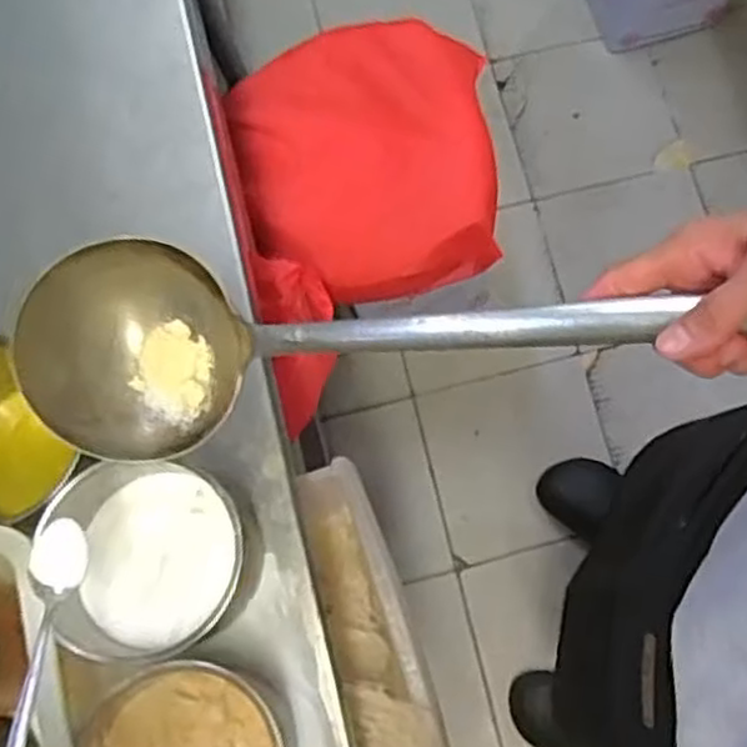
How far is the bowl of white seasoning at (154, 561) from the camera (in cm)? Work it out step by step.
Endpoints: (35, 535), (244, 535)
Real size ≈ 13.4 cm
Apparent size = 244 - 35 = 209 px
Focal length ≈ 860 px
Distance = focal length · real size / apparent size = 860 · 13.4 / 209 = 55.1 cm
